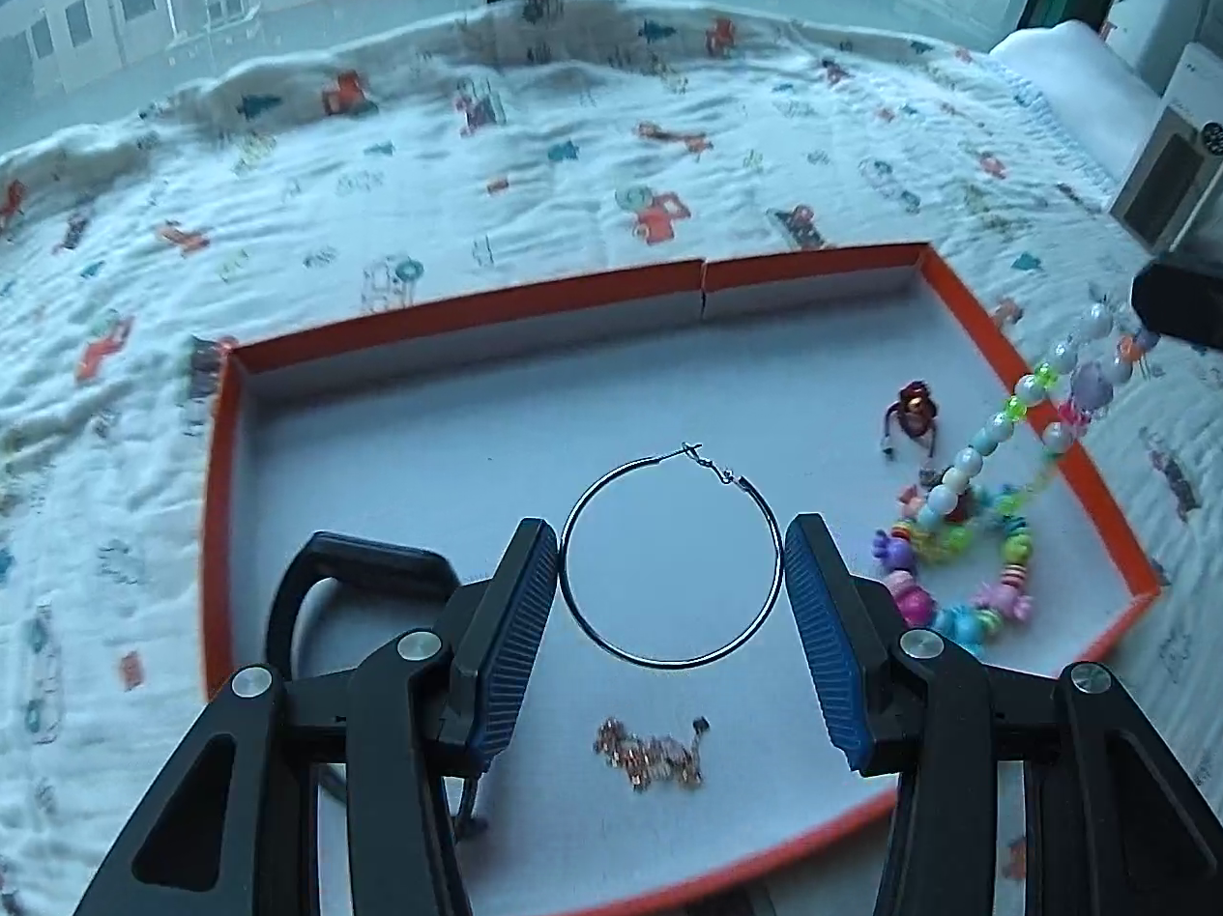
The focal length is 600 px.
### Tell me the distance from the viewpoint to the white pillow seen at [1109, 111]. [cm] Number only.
42.4

